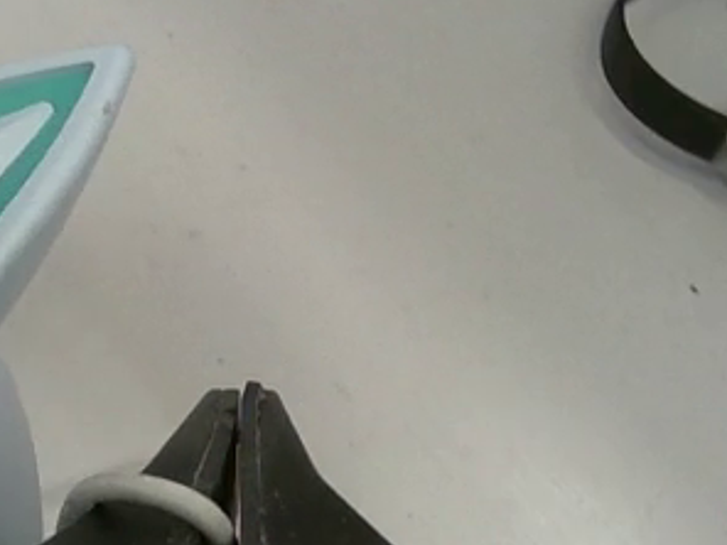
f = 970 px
which is deeper the spot at pixel (x=602, y=475) or the spot at pixel (x=514, y=192) -> The spot at pixel (x=514, y=192).
Can you tell how far the spot at pixel (x=622, y=310) is from the camera? No need to be exact. Spell it out. -> Forty-five centimetres.
Please report the distance between the lens and the spot at pixel (x=369, y=484). No need to be exact. Spell it out. -> Forty centimetres.
Please give distance of the spot at pixel (x=546, y=543) from the spot at pixel (x=627, y=398). No need to be exact. Spell it out. -> Eight centimetres.
How far does the camera sit from the spot at pixel (x=89, y=246)? No need to be exact. Spell it out. -> Forty-four centimetres.
Camera-to-spot at pixel (x=627, y=398) range? No need to be exact. Spell it out. -> Forty-three centimetres.
